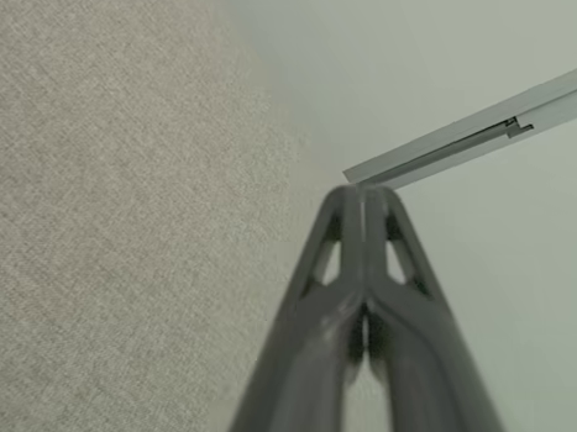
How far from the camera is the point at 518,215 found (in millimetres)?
856

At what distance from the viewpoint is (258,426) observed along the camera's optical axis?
0.218 ft

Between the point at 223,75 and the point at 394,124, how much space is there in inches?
17.82

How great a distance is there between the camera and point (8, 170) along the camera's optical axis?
217 millimetres

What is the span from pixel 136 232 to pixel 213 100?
0.388ft

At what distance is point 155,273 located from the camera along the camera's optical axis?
258 millimetres

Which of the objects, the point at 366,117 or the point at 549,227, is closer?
the point at 366,117

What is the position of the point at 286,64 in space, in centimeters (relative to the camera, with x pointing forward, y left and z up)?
(75.8, 0.2, 19.1)

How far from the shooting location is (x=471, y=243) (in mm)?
902

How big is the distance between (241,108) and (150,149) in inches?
4.25

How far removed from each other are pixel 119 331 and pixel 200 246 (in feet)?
0.211

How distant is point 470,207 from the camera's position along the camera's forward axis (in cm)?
86.4

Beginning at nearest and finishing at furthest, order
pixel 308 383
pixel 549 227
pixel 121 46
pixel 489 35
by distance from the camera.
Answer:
pixel 308 383 → pixel 121 46 → pixel 489 35 → pixel 549 227

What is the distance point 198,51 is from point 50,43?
0.388ft

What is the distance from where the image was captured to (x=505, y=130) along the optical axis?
2.552 ft

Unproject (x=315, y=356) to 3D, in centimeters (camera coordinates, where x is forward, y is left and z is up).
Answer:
(7.5, -0.4, -1.7)

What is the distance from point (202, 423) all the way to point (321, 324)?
19.0cm

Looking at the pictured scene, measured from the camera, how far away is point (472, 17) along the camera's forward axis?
681mm

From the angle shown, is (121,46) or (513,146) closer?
(121,46)

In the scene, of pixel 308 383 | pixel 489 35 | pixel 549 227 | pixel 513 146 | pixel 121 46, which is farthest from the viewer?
pixel 549 227

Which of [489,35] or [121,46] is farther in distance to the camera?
[489,35]

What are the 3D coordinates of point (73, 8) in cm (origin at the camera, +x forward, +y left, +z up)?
(27.6, 9.5, 9.3)

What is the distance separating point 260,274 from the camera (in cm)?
32.0
